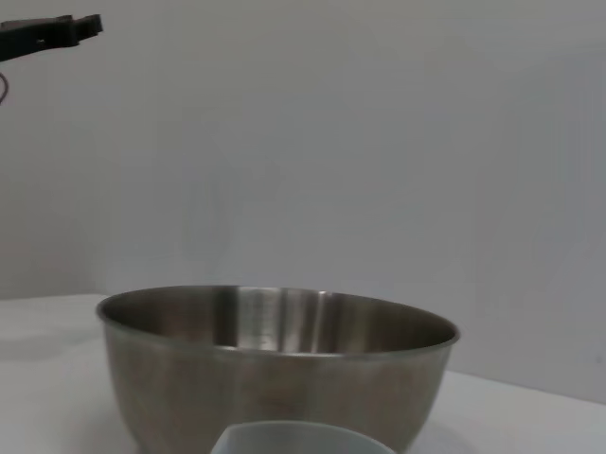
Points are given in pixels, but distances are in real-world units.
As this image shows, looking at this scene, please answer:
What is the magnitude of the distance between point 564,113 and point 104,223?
2.148 feet

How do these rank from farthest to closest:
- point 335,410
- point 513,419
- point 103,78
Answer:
point 103,78 > point 513,419 > point 335,410

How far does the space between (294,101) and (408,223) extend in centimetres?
20.5

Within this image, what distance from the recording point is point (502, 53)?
1.850ft

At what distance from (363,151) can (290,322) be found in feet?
0.795

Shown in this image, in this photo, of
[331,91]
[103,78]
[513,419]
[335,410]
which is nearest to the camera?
[335,410]

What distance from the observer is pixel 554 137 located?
0.544m

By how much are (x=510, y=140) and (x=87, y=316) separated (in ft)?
1.872

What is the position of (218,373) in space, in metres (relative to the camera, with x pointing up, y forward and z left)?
(-0.074, 0.293, 0.046)

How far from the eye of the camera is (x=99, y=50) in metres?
0.860

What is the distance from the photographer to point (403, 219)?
2.055 ft

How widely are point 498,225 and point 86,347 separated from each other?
0.450 metres

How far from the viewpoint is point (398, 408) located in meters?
0.321

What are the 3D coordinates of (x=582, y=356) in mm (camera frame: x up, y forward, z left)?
(-120, 543, -256)

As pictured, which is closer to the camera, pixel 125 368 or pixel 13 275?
pixel 125 368

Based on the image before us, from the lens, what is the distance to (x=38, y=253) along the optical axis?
3.172ft

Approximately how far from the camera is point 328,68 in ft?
2.179

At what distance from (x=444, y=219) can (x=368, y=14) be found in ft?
0.791

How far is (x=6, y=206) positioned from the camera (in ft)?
3.302

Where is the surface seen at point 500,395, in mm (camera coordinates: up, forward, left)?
(-158, 545, -180)

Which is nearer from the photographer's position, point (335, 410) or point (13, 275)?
point (335, 410)

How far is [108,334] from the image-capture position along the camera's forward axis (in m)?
0.331
